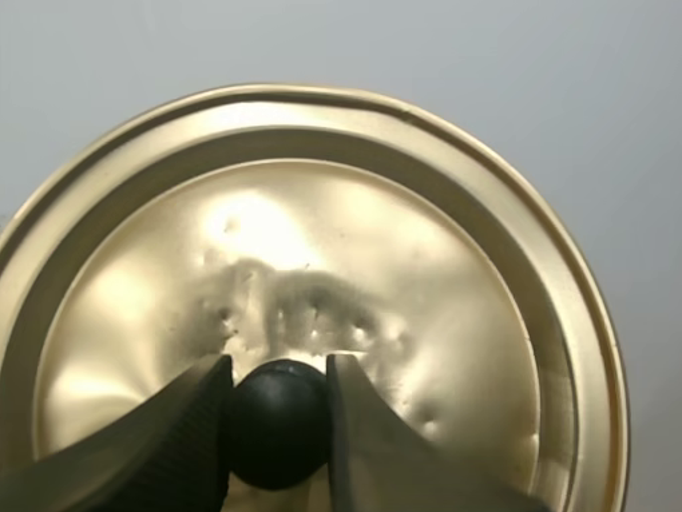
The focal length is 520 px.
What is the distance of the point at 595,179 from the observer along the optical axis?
235mm

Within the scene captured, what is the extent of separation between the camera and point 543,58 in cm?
24.4

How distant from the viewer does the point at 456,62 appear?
0.243 meters

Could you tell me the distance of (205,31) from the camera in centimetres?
24.5

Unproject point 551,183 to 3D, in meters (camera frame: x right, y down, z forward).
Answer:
(0.095, -0.033, 0.235)

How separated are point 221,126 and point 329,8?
0.418 feet

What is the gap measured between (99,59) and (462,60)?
0.564 feet

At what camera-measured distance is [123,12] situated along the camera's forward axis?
24.6 centimetres

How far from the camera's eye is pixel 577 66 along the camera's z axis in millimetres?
243

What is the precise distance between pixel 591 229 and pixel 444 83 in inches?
3.69

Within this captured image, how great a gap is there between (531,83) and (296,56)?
0.111 meters

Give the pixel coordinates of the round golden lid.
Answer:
(301, 235)

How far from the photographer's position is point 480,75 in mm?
242

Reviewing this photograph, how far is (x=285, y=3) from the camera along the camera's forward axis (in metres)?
0.248

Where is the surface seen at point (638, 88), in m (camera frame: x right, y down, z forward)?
(0.139, -0.078, 0.242)
